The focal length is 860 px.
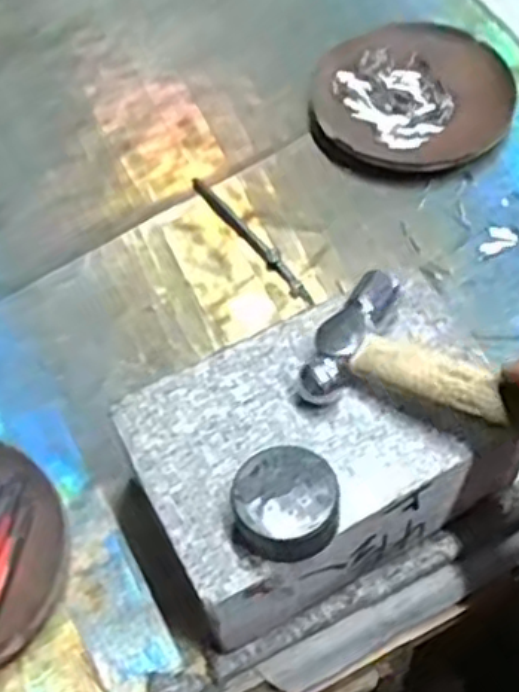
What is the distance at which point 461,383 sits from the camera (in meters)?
0.309

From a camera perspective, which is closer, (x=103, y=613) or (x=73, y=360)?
(x=103, y=613)

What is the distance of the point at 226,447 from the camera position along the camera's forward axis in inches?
13.16

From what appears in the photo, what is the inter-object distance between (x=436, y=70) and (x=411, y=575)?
0.318m

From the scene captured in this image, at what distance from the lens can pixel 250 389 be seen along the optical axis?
1.145 ft

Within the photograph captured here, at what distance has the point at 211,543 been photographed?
310 millimetres

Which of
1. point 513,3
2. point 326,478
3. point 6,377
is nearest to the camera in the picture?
point 326,478

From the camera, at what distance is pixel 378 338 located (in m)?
0.336

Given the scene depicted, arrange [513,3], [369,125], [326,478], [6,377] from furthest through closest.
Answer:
[513,3] > [369,125] > [6,377] > [326,478]

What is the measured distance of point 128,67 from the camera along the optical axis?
55.4 cm

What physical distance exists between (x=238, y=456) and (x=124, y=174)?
0.754 feet

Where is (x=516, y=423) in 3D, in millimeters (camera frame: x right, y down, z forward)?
(91, 27, 296)

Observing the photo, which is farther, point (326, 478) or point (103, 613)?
point (103, 613)

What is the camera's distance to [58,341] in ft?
1.470

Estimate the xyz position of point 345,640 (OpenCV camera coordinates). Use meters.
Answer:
(0.036, 0.123, 0.344)

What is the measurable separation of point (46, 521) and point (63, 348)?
9.9 centimetres

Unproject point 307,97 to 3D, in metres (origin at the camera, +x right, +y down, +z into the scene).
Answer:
(0.030, -0.142, 0.526)

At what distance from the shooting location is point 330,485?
29.7cm

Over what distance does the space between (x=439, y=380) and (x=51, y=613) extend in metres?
0.189

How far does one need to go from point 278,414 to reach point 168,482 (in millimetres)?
51

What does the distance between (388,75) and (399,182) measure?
8.1cm

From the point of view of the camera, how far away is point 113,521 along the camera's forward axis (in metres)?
0.383
